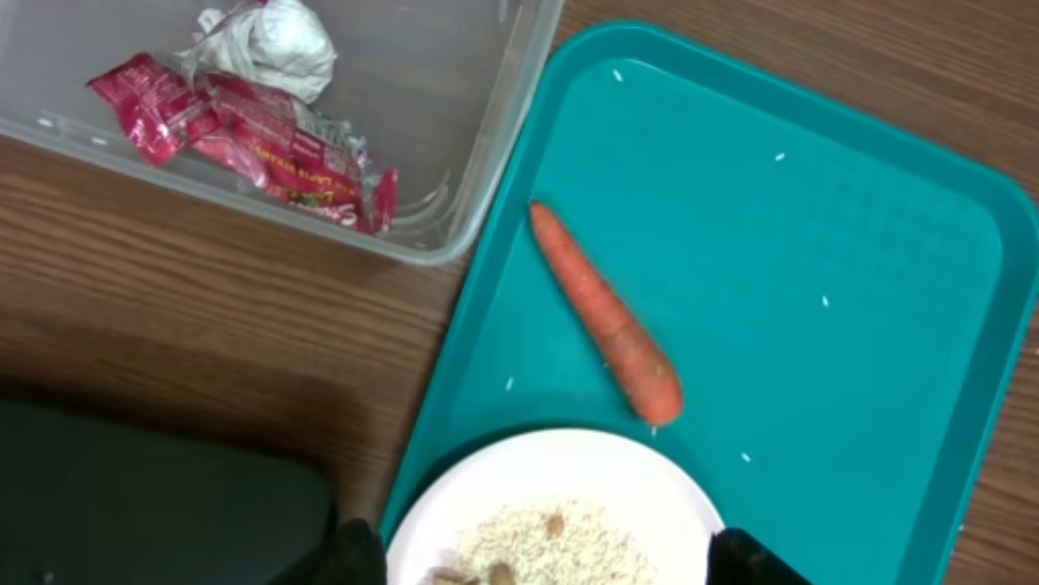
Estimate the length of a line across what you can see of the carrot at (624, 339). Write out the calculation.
Real span ≈ 12.7 cm
Endpoints: (544, 205), (673, 420)
Span in pixels = √((673 - 544)² + (420 - 205)²) = 251 px
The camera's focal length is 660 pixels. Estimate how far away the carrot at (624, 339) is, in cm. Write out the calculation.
Depth = focal length · real span / span in pixels = 660 · 12.7 / 251 = 33.4 cm
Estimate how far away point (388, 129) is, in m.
0.334
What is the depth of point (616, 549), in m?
0.345
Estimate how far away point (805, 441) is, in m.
0.367
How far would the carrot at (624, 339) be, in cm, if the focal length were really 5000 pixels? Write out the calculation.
Depth = focal length · real span / span in pixels = 5000 · 12.7 / 251 = 253.0 cm
